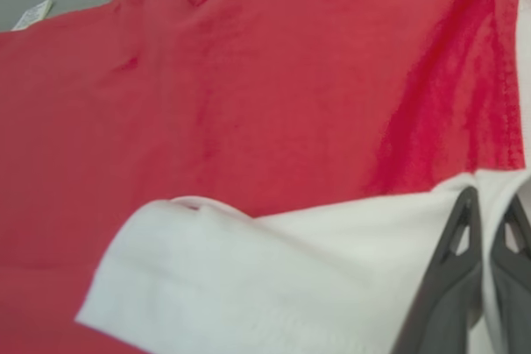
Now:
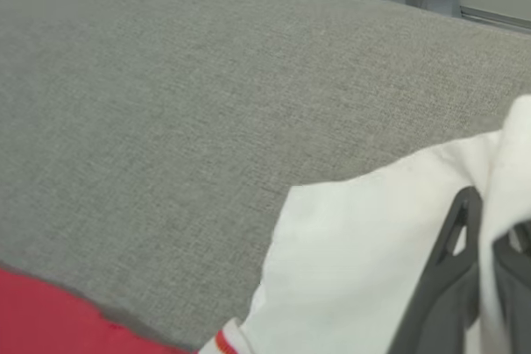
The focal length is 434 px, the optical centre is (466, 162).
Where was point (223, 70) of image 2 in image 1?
out of view
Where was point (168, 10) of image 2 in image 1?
out of view
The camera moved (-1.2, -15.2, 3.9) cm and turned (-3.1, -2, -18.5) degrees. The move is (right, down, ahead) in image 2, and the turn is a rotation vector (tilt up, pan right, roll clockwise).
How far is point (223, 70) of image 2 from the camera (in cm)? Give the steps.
In image 1: out of view, so can't triangulate
Depth ≈ 23.3 cm
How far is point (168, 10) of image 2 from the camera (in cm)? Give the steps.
In image 1: out of view, so can't triangulate
Depth ≈ 26.4 cm
